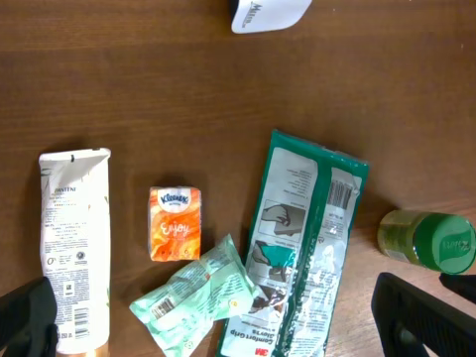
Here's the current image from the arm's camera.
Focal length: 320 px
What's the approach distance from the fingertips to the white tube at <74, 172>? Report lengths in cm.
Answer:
21.0 cm
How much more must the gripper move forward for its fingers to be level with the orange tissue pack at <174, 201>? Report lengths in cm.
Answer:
21.9 cm
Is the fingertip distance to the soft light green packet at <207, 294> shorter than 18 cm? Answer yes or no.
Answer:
No
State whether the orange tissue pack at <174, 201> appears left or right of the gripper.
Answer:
Left
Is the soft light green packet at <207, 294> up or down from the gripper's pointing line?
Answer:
Down
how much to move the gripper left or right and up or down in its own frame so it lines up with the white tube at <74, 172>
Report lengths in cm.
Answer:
Left 13.6 cm and down 5.8 cm
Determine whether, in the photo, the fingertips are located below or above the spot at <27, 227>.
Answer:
Below
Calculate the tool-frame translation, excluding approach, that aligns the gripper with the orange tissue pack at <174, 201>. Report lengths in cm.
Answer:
Left 4.3 cm and down 9.6 cm
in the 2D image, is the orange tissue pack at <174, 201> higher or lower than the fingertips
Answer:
Higher
